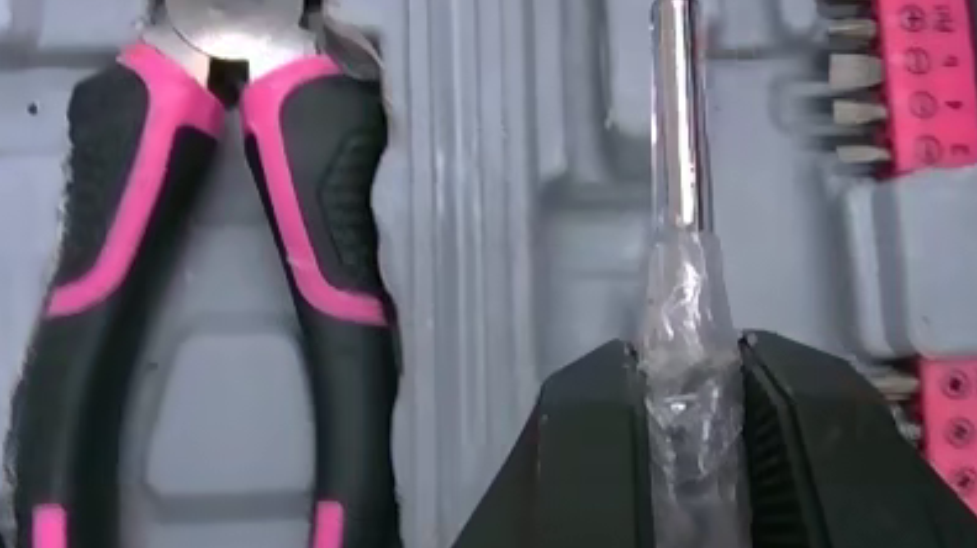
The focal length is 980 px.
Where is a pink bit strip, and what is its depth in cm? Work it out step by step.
Position in the image: (178, 102)
Endpoints: (111, 292), (178, 64)
Apparent span = √((178 - 111)² + (292 - 64)²) = 238 px
Real span ≈ 3.7 cm
Depth = focal length × real span / apparent span = 980 × 3.7 / 238 = 15.2 cm
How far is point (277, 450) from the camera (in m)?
0.153
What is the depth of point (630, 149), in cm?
15.9
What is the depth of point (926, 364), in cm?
15.5
